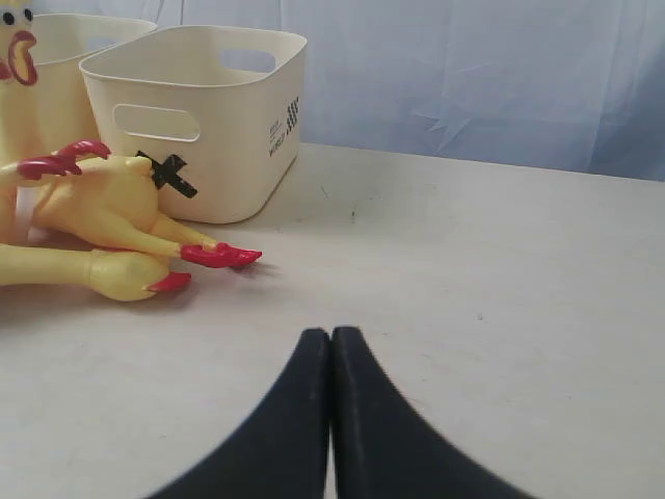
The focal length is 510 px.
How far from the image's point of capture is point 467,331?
397mm

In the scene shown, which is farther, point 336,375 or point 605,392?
point 605,392

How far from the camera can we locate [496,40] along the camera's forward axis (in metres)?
0.709

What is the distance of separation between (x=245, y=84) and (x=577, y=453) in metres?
0.363

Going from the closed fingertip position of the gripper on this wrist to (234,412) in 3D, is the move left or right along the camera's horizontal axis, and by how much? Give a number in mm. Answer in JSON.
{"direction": "left", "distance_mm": 61}

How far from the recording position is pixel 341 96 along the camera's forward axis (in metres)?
0.810

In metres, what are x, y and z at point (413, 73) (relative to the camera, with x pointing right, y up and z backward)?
(0.122, 0.229, -0.762)

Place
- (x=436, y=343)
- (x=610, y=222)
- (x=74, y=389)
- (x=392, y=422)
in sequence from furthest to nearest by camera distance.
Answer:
1. (x=610, y=222)
2. (x=436, y=343)
3. (x=74, y=389)
4. (x=392, y=422)

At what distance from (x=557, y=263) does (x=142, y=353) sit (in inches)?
14.44

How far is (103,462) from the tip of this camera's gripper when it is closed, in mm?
240

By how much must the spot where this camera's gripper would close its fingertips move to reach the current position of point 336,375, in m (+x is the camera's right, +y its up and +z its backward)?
(0.001, 0.005, 0.026)

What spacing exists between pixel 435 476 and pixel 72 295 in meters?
0.419

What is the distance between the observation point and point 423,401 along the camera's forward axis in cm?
33.9

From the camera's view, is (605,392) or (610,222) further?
(610,222)

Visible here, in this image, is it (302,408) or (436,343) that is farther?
(436,343)

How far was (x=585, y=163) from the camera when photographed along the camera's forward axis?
0.767 metres

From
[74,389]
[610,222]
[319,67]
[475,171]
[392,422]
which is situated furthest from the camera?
[319,67]

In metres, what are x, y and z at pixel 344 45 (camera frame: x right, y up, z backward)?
(0.020, 0.272, -0.764)

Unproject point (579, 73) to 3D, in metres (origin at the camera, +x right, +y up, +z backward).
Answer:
(0.338, 0.211, -0.705)

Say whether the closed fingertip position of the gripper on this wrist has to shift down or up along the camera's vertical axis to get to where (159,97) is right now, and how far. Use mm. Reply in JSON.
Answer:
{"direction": "up", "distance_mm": 142}

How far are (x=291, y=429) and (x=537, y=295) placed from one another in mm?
406

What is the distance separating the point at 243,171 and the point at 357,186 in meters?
0.163

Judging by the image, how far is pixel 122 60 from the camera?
0.536 meters

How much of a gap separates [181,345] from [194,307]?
4.2 centimetres

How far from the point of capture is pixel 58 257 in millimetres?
391

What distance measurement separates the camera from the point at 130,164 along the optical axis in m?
0.442

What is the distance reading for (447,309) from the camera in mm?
419
